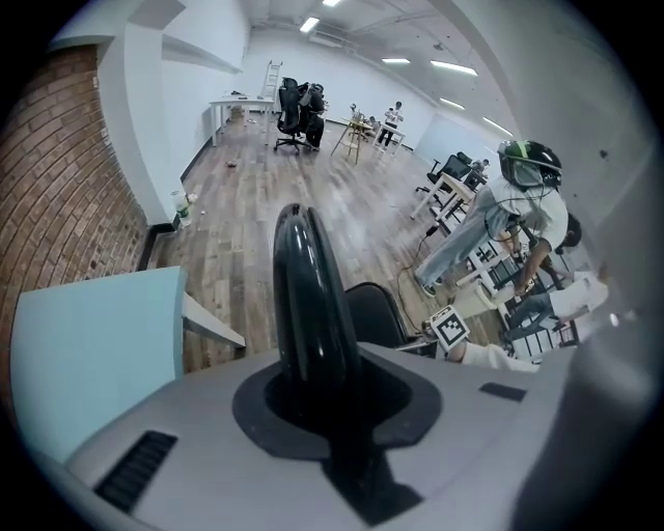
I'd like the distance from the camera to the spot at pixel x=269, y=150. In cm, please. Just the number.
218.0
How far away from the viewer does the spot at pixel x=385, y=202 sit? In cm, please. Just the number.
213.4
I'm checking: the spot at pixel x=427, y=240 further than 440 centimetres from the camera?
no
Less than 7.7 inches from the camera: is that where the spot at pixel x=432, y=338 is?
no
